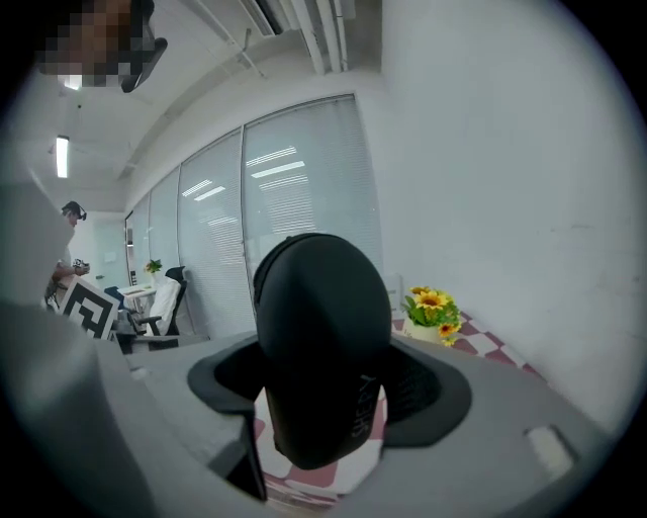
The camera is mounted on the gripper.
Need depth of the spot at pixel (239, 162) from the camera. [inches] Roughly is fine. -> 46 in
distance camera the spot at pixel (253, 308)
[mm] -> 1259 mm
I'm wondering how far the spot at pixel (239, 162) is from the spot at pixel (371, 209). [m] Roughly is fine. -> 1.26 m
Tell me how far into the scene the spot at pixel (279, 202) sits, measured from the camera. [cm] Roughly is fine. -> 112 cm
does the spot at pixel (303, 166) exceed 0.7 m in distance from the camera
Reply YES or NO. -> YES
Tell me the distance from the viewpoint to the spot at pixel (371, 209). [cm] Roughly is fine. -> 99 cm
